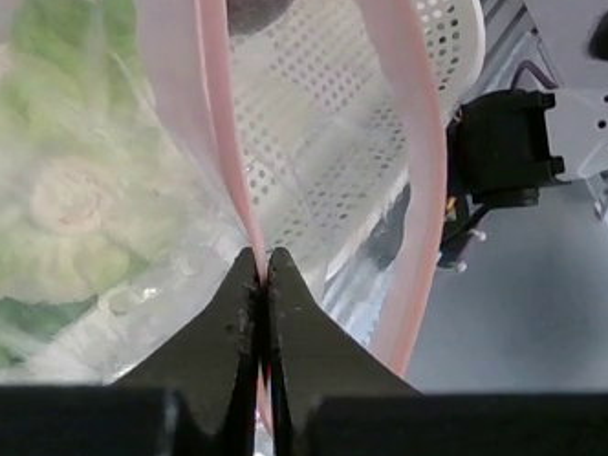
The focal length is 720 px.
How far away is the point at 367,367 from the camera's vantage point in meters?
0.090

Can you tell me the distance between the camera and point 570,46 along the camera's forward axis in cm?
82.8

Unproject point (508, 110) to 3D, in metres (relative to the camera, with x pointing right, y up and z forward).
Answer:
(0.151, 0.087, 0.532)

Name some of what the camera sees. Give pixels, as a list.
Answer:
- pink zipper (207,6)

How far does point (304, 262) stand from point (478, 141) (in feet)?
0.609

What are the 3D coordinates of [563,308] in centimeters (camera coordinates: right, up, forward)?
(28.0, -8.6, 79.5)

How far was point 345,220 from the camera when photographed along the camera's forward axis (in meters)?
0.476

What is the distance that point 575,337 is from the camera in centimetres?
80.9

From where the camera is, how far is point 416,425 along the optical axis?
35mm

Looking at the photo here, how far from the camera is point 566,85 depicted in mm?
863

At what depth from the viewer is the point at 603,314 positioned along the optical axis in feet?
2.816

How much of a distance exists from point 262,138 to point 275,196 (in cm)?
4.4

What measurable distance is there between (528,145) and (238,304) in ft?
1.490

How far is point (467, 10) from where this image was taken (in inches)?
23.34
